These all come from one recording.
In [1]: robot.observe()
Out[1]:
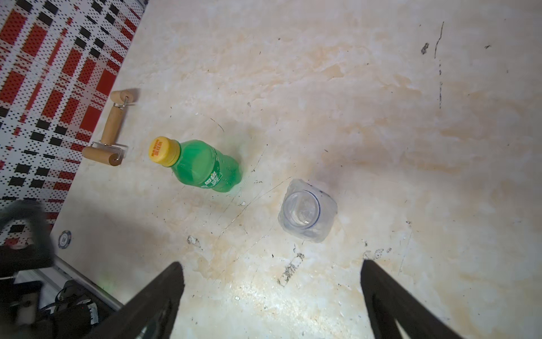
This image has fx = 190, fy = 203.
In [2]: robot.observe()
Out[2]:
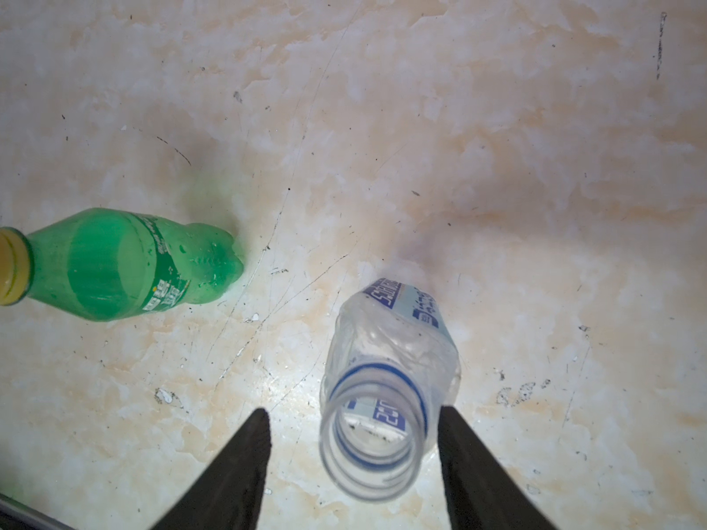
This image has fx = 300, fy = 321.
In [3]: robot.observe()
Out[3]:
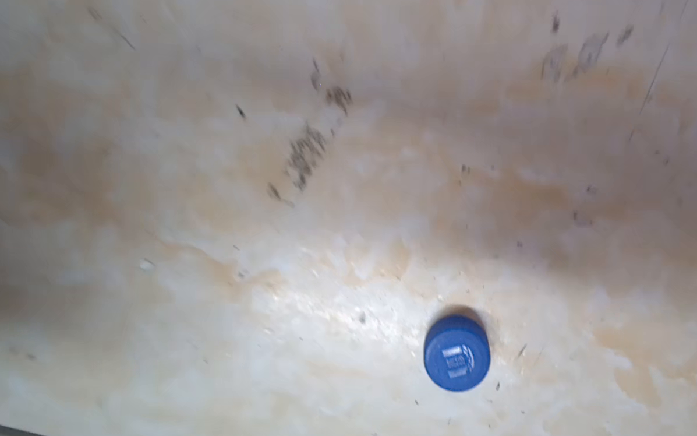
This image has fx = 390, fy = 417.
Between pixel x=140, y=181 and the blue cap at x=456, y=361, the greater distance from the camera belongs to pixel x=140, y=181.
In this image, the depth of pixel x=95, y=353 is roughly 9.1 in.
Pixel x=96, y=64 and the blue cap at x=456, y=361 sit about 8.2 in from each other.
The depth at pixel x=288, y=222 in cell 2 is 10.1 in.
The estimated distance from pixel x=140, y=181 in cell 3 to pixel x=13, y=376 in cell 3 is 5.1 in.
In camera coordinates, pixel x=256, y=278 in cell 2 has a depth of 10.4 in.
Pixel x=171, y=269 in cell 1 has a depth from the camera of 3.4 in.
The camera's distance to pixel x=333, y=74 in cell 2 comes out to 9.8 in.
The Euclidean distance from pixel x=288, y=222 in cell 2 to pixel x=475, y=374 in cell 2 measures 7.4 in.
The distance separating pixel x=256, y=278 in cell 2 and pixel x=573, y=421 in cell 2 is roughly 10.4 in.
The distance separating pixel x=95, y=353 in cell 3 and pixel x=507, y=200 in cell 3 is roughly 8.8 in.
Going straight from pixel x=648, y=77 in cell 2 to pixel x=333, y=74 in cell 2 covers 8.9 in.
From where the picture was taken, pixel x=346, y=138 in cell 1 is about 12.4 in away.
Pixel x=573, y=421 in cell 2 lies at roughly 8.3 in from the camera.
